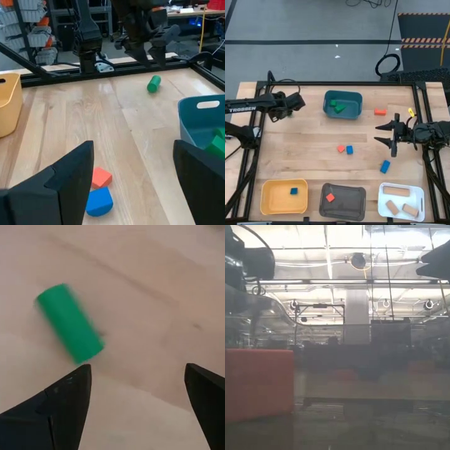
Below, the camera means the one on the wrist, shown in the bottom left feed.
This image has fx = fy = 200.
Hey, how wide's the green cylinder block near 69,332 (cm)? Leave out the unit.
2.6
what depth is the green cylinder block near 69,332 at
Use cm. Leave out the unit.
15.0
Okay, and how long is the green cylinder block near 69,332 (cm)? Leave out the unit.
5.9
